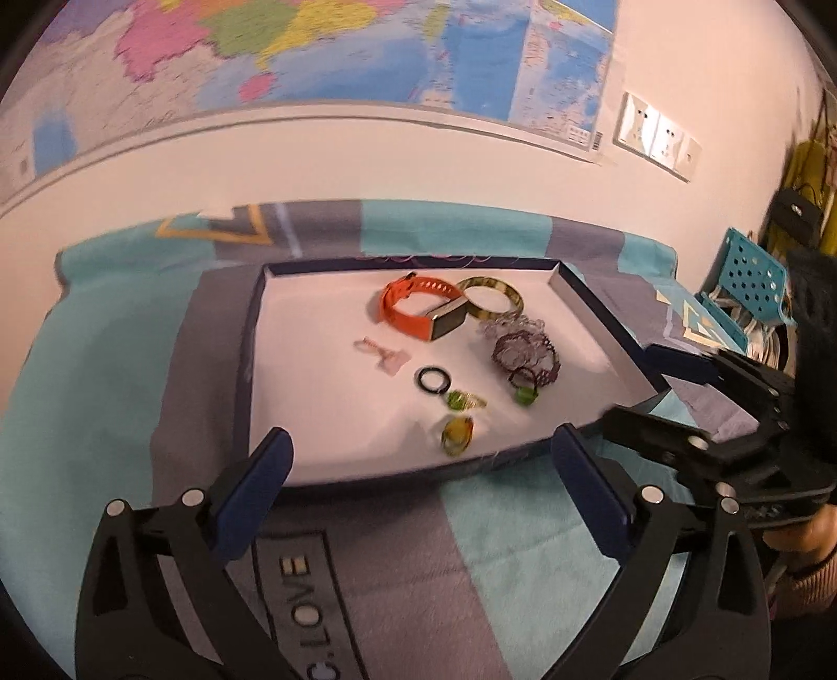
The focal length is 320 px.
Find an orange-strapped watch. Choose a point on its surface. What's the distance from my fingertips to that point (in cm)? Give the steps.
Where the fingertips would meet: pixel (420, 421), depth ≈ 13.1 cm
Orange-strapped watch: pixel (428, 327), depth ≈ 23.0 cm
Forward = object depth - fingertip depth = 23.0 - 13.1 = 9.9 cm
Right of the fingertips ≈ 0.6 cm
Down from the fingertips ≈ -4.2 cm
Straight-line distance = √(forward² + right² + down²) = √(9.9² + 0.6² + (-4.2)²) = 10.8 cm
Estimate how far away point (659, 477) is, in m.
0.173
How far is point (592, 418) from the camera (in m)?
0.209
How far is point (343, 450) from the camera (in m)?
0.167
